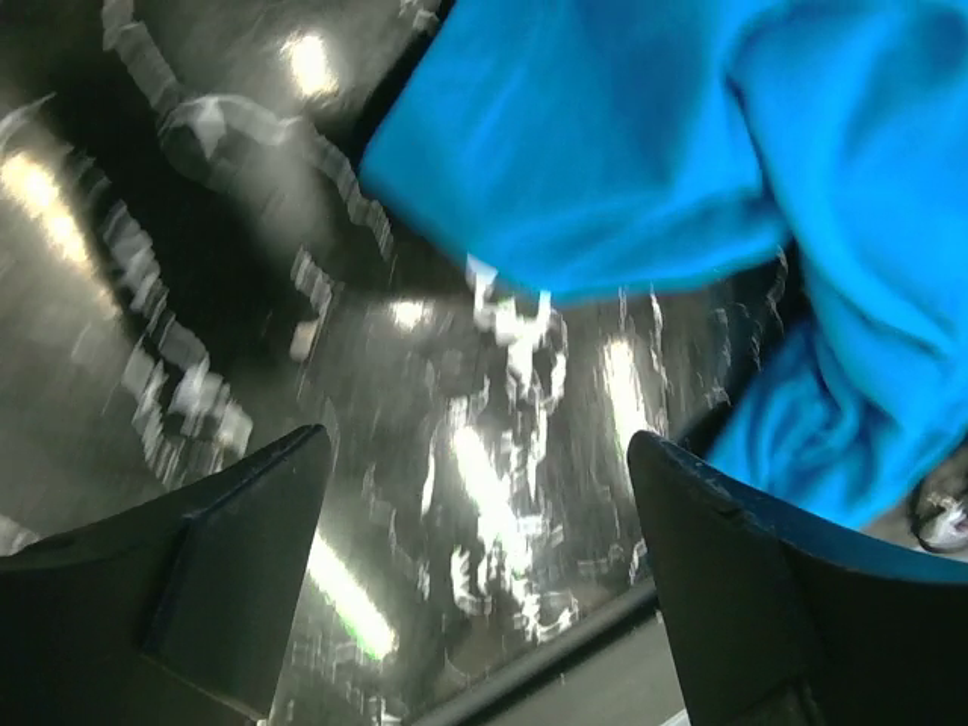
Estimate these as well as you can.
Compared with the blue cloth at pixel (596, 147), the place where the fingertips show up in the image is lower.
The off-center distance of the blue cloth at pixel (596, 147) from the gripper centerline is 3.0cm right.
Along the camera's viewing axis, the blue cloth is 15.1cm out.
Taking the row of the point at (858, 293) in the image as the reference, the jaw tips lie below it.
